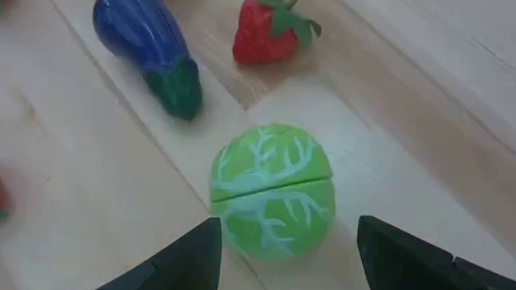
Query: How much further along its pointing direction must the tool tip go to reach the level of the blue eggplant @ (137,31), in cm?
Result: Looks like 6.6 cm.
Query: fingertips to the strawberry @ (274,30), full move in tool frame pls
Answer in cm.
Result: The hand-frame displacement from the fingertips to the strawberry @ (274,30) is 0.4 cm left, 6.5 cm up and 6.3 cm forward.
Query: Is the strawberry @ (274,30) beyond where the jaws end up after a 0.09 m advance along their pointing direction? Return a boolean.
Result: False
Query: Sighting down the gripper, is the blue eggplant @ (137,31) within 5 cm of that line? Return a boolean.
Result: False
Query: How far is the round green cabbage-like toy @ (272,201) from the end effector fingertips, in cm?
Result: The fingertips are 1.1 cm from the round green cabbage-like toy @ (272,201).
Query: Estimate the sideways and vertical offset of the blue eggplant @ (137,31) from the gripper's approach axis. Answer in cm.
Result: To center the blue eggplant @ (137,31) on the tool axis, the gripper moves 6.7 cm left and 6.5 cm up.
